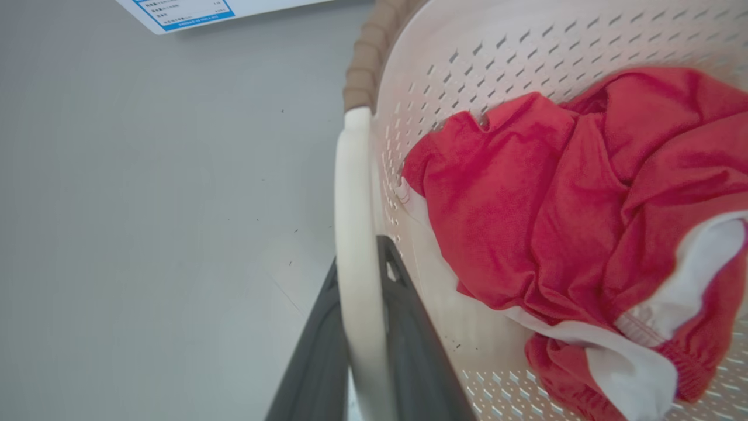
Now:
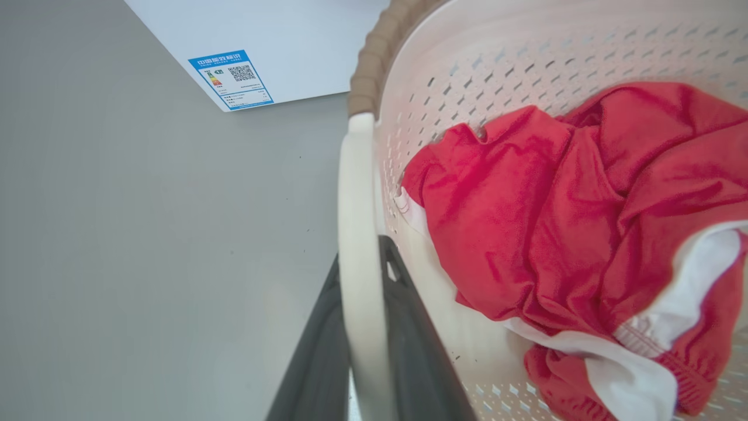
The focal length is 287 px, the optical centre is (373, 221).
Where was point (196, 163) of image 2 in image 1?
[180, 216]
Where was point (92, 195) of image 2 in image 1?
[76, 248]
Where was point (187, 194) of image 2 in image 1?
[173, 250]
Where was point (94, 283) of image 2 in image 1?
[86, 343]
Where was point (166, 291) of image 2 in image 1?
[157, 354]
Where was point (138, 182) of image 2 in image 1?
[122, 235]
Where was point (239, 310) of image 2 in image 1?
[231, 376]
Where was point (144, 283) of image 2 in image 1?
[135, 345]
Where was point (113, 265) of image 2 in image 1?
[103, 324]
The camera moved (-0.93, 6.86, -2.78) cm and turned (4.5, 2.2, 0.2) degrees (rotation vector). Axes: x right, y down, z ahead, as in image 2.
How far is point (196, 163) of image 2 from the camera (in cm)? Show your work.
In image 1: (180, 216)
Lens distortion: small
With the camera's turn undone = (180, 216) rotated by (-4.5, -2.2, -0.2) degrees = (163, 239)
Disparity in y = 239 - 163 = 76 px
Pixels from centre = 239 - 221 = 18 px
Depth = (focal length * move down - pixels from centre * move ahead) / disparity = (287 * 6.86 - 18 * (-2.78)) / 76 = (1968.82 - (-50.04)) / 76 = 2018.86 / 76 = 26.6 cm
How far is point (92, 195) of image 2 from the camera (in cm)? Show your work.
In image 1: (76, 248)
Lens distortion: too large to triangulate
Depth: about 25.7 cm
